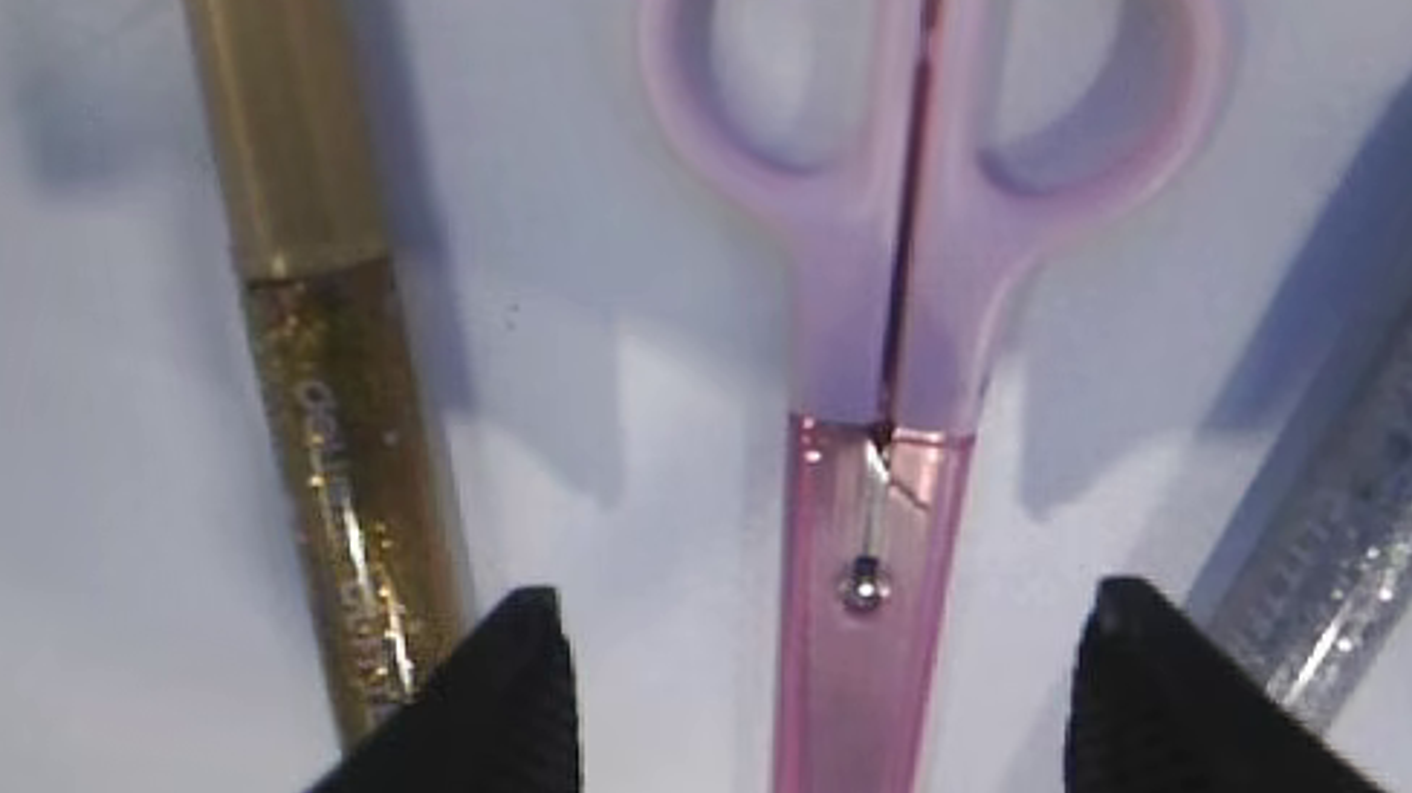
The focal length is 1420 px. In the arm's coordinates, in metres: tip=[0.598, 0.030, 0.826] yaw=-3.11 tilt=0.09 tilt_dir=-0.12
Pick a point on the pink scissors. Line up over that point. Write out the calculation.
Pink scissors: pixel (895, 351)
Going straight down, the gripper lands at: (830, 480)
Gap right in the picture ~ 0.006 m
Gap up in the picture ~ 0.013 m
Picture right, in the arm's axes = (cos(yaw), sin(yaw)) = (cos(-3.11), sin(-3.11)) = (-1.000, -0.032)
Picture up, in the arm's axes = (-sin(yaw), cos(yaw)) = (0.032, -1.000)
Move = gap right * picture right + gap up * picture up = 0.006 * (-1.000, -0.032) + 0.013 * (0.032, -1.000) = (-0.006, -0.013) m
Goal = tip + move = (0.598, 0.030) + (-0.006, -0.013) = (0.592, 0.017) m
Distance to move = sqrt((-0.006)**2 + (-0.013)**2) = 0.014 m
Lined up already (within 0.02 m)? 0.014 < 0.02, so yes
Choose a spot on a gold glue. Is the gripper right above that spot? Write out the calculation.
Gold glue: pixel (334, 412)
Going straight down, the gripper lands at: (830, 480)
Gap right in the picture ~ -0.048 m
Gap up in the picture ~ 0.010 m
Picture right, in the arm's axes = (cos(yaw), sin(yaw)) = (cos(-3.11), sin(-3.11)) = (-1.000, -0.032)
Picture up, in the arm's axes = (-sin(yaw), cos(yaw)) = (0.032, -1.000)
Move = gap right * picture right + gap up * picture up = -0.048 * (-1.000, -0.032) + 0.010 * (0.032, -1.000) = (0.048, -0.008) m
Goal = tip + move = (0.598, 0.030) + (0.048, -0.008) = (0.646, 0.022) m
Distance to move = sqrt(0.048**2 + (-0.008)**2) = 0.049 m
Lined up (within 0.02 m)? 0.049 >= 0.02, so no
